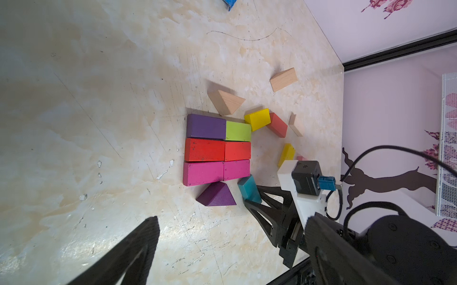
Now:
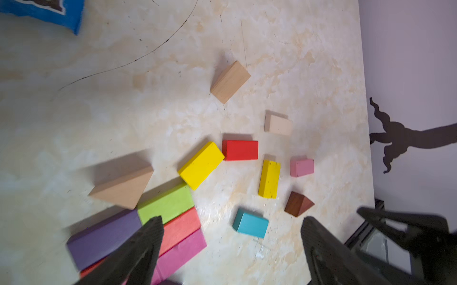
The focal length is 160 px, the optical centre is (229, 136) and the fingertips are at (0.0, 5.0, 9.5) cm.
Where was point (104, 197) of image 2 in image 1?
[213, 101]
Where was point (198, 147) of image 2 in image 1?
[256, 108]
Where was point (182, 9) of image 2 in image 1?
[268, 29]
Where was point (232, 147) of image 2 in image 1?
[275, 119]
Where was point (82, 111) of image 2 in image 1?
[216, 48]
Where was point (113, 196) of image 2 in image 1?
[226, 99]
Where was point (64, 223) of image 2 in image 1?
[187, 104]
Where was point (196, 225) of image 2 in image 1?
[248, 156]
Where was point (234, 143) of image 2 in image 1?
[276, 117]
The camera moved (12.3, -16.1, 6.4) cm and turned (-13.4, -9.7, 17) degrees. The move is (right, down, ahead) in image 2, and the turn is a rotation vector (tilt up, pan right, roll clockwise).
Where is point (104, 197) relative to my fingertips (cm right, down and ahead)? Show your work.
Match in image 1: (213, 101)
Lens distortion: small
Without the rotation = (213, 101) rotated by (13.4, 9.7, -17) degrees = (224, 63)
Disparity in y = 63 - 197 = -134 px
Pixels from centre = 63 - 136 = -73 px
Depth = (focal length × move down - pixels from centre × move ahead) / disparity = (160 × (-16.1) - (-73) × 6.4) / (-134) = (-2576 - (-467.2)) / (-134) = -2108.8 / (-134) = 15.7 cm
Right of the camera ≈ -12.4 cm
Down from the camera ≈ 5.7 cm
From the fingertips = (right, down, depth) - fingertips = (-12.4, 5.7, 15.7) - (0.0, 5.0, 9.5) = (-12.4, 0.7, 6.2) cm
Between the fingers? no
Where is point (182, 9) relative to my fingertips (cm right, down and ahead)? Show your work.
Match in image 1: (268, 29)
Lens distortion: small
Without the rotation = (268, 29) rotated by (13.4, 9.7, -17) degrees = (261, -58)
Disparity in x = 261 - 182 = 79 px
Pixels from centre = 261 - 229 = 32 px
Depth = (focal length × move right - pixels from centre × move ahead) / disparity = (160 × 12.3 - 32 × 6.4) / 79 = (1968 - 204.8) / 79 = 1763.2 / 79 = 22.3 cm
Right of the camera ≈ -6.6 cm
Down from the camera ≈ -16.8 cm
From the fingertips = (right, down, depth) - fingertips = (-6.6, -16.8, 22.3) - (0.0, 5.0, 9.5) = (-6.6, -21.8, 12.8) cm
Between the fingers? no
